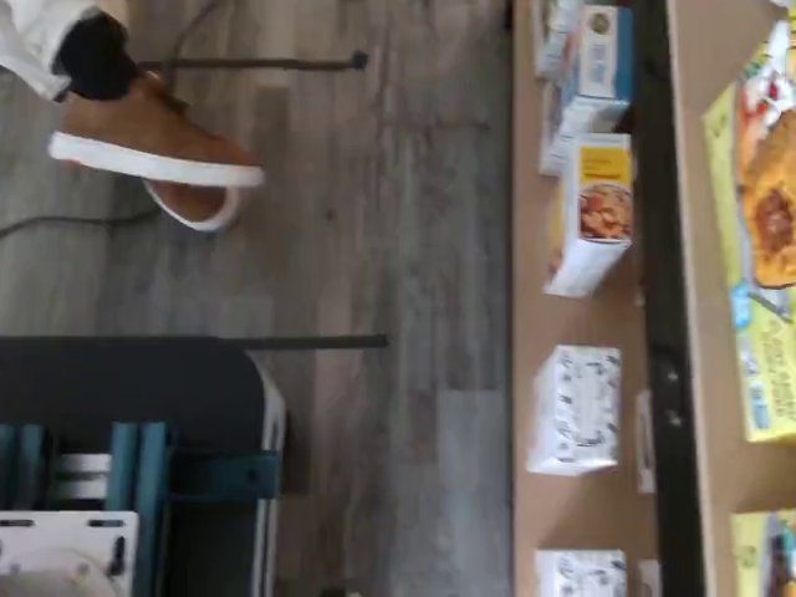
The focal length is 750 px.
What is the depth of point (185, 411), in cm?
71.1
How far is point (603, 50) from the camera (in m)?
0.921
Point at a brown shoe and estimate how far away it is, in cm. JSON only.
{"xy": [203, 208], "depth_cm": 108.1}
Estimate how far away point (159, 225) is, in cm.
114.0
